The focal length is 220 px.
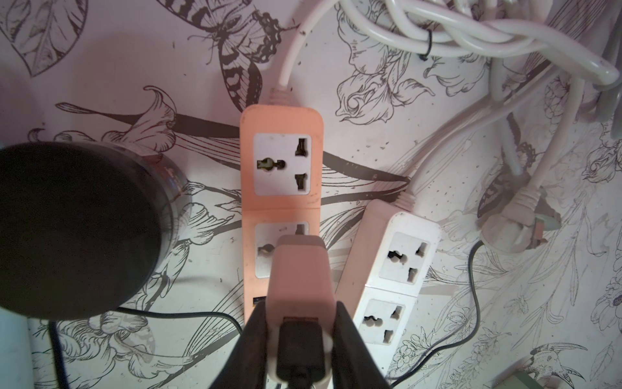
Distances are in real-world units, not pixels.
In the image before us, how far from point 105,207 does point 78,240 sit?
0.051 feet

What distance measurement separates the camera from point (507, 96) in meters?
0.188

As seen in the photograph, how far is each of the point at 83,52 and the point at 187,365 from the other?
209 millimetres

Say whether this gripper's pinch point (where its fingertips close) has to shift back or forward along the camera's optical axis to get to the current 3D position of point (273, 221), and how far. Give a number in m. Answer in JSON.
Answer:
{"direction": "forward", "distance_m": 0.037}

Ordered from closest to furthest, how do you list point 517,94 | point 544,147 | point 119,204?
point 119,204 → point 517,94 → point 544,147

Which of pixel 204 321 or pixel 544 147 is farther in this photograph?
pixel 544 147

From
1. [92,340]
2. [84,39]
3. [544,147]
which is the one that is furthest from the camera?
[544,147]

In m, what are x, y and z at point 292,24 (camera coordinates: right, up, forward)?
(-0.005, 0.102, 0.143)

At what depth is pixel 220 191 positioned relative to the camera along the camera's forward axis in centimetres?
15.1

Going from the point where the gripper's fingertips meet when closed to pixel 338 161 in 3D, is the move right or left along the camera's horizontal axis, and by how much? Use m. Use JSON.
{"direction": "right", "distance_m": 0.028}

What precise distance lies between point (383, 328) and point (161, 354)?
0.168m

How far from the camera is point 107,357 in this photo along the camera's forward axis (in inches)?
6.11

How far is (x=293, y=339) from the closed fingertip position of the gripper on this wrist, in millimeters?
26

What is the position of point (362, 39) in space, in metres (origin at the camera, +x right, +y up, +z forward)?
(0.044, 0.101, 0.154)

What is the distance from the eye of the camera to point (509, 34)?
0.493ft

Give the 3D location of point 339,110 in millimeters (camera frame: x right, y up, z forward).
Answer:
(28, 55, 160)

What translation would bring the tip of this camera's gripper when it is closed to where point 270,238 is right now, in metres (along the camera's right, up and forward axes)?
(-0.019, 0.023, 0.038)

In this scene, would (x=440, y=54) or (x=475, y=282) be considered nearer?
(x=440, y=54)

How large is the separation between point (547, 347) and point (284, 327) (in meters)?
0.393

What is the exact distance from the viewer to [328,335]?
0.077 m

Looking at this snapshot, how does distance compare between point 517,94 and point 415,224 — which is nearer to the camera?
point 415,224

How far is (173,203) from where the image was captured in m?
0.112

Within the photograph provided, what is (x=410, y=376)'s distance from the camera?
0.226 meters

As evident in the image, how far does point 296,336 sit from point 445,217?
18.7 centimetres

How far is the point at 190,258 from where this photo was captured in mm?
155

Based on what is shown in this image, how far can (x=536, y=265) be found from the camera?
0.240 meters

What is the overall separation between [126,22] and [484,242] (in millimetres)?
310
